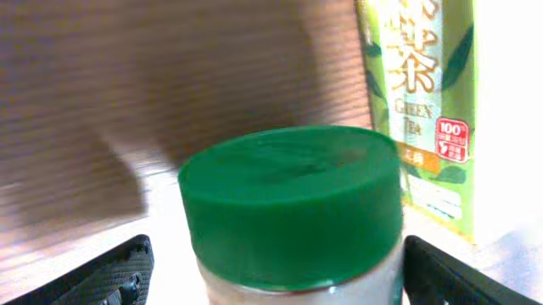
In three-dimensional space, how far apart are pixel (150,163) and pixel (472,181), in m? 0.114 meters
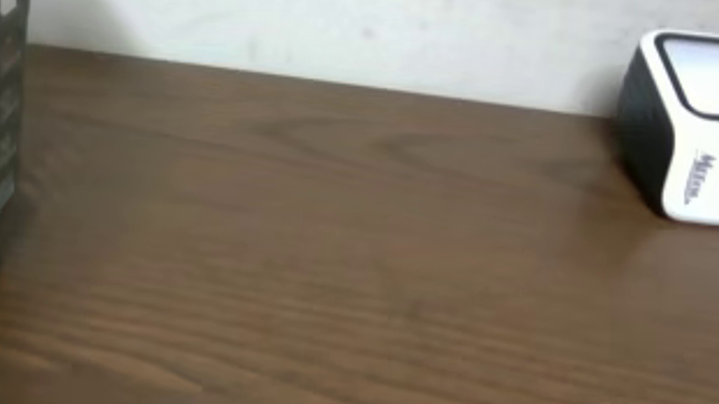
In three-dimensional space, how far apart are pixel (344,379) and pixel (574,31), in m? 0.370 meters
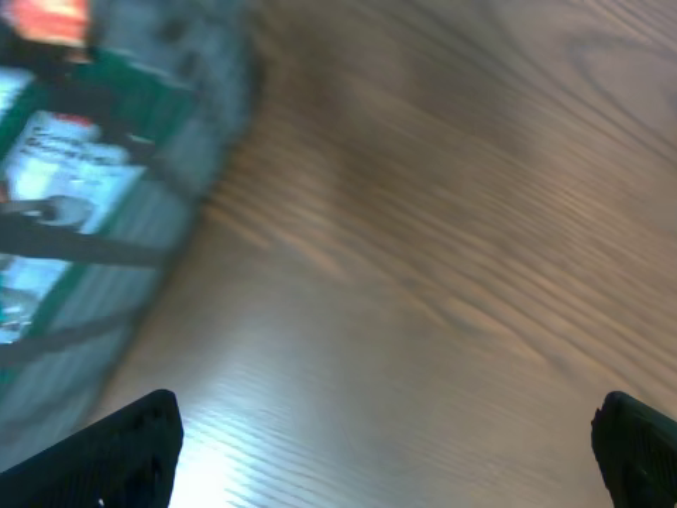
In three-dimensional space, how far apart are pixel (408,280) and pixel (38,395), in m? 0.239 meters
